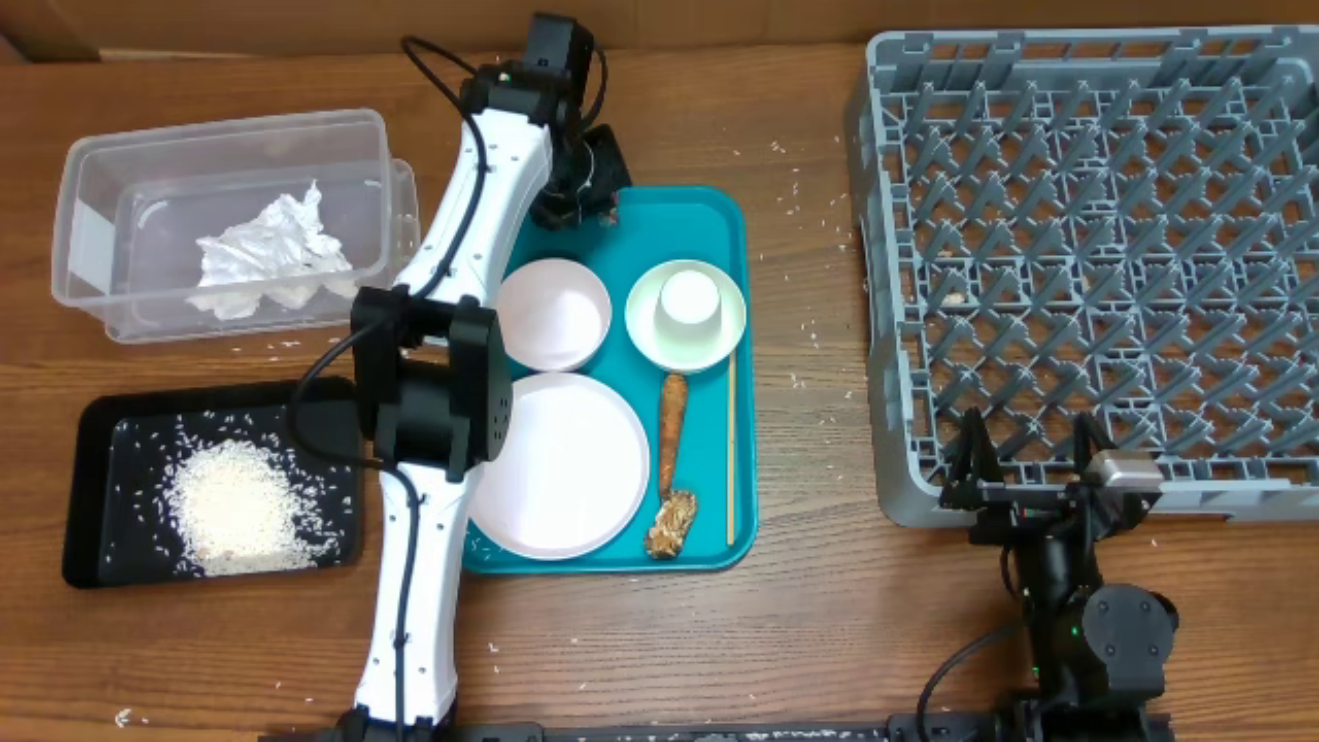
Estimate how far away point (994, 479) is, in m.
0.686
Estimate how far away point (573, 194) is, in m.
0.873
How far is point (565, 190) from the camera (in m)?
0.859
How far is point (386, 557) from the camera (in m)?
0.658
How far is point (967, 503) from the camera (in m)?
0.699
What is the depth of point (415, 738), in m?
0.669
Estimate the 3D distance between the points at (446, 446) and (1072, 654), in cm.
43.8
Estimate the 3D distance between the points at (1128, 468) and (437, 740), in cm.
55.0
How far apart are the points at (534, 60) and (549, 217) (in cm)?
15.9
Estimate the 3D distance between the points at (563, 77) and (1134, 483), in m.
0.526
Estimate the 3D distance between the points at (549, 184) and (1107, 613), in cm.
55.6
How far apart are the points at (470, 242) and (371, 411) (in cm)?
13.2
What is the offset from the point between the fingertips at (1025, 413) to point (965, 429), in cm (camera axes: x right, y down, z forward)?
-5.1, 1.2, -1.0
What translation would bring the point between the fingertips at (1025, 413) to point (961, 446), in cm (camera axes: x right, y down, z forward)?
-5.4, 2.5, -1.0
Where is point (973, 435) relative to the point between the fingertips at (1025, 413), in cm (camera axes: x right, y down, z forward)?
-5.1, 1.6, -3.0
